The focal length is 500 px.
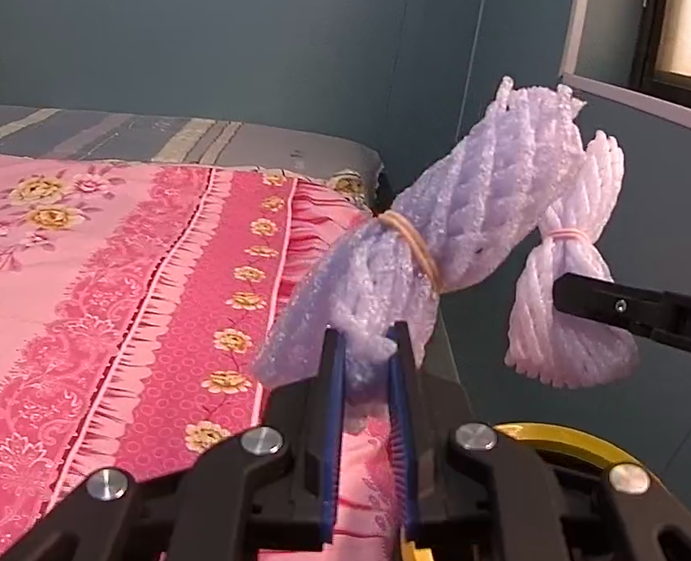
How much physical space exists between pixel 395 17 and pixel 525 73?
2.214 feet

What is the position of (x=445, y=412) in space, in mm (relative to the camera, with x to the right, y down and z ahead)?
(19, 26, 94)

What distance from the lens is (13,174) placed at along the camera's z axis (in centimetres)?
98.0

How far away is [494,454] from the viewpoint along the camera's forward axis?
79mm

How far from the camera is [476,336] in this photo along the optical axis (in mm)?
1329

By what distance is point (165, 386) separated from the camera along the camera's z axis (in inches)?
21.93

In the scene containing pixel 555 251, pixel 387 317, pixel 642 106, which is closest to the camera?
pixel 387 317

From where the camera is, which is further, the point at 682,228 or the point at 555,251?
the point at 682,228

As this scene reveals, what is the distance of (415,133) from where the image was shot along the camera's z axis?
70.74 inches

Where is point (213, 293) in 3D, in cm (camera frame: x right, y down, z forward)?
(-19.8, 2.2, 73.3)

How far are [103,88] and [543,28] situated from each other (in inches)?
63.64

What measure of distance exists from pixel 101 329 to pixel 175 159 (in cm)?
81.4

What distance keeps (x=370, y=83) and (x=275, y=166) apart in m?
0.591

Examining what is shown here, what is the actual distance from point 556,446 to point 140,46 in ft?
6.146

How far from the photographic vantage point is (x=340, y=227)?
0.965 meters

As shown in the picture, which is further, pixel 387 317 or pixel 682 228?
pixel 682 228

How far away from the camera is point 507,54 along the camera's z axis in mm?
1294

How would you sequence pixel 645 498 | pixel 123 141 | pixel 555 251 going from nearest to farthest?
1. pixel 645 498
2. pixel 555 251
3. pixel 123 141

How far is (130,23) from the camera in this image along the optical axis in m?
1.597

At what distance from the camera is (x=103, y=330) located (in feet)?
2.037

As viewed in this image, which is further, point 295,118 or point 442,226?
point 295,118

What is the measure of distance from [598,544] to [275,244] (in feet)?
2.833

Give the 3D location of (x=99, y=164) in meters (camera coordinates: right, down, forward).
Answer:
(-0.583, -0.259, 1.054)
